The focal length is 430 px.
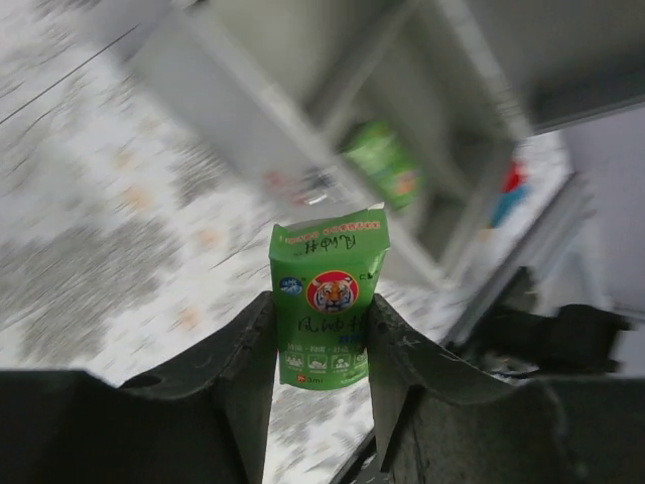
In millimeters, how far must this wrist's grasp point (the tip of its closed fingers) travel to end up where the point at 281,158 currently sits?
140

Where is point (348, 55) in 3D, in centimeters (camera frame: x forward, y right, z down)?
(29.7, 1.8, -12.7)

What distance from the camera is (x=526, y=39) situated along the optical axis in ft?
1.116

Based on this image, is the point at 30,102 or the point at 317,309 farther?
the point at 30,102

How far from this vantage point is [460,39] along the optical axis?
0.314m

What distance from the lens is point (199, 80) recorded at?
0.779 ft

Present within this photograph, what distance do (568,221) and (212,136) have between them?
59.6 cm

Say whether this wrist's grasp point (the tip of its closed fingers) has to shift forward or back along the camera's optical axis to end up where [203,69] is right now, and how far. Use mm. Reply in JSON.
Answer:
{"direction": "forward", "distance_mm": 75}

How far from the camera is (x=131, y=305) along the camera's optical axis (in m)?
0.303

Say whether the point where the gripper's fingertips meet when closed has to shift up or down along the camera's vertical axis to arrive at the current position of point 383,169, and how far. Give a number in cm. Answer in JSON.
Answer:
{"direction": "up", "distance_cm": 7.0}

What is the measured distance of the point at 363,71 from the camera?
27.4 cm

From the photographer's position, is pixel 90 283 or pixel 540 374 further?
pixel 540 374

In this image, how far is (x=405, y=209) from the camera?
31.9 cm

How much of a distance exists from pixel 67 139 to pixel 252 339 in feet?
0.798

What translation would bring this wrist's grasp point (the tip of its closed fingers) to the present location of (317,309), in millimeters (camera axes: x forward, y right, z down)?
(-23, -1, -1)

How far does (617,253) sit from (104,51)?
2.678 feet

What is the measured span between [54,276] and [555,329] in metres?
0.479

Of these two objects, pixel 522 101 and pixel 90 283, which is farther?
pixel 522 101

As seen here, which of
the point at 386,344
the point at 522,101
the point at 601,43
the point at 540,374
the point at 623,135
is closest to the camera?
the point at 386,344

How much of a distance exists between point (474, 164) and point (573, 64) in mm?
107

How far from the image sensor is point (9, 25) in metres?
0.253

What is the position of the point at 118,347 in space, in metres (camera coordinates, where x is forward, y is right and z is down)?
(0.299, -0.141, 0.073)

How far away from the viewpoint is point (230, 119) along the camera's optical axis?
0.258 metres

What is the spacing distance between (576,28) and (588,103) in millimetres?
58

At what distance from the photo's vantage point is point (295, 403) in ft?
1.282

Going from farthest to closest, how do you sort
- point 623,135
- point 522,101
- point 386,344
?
point 623,135 → point 522,101 → point 386,344

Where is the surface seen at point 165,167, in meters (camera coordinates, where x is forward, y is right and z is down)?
(0.311, -0.112, -0.053)
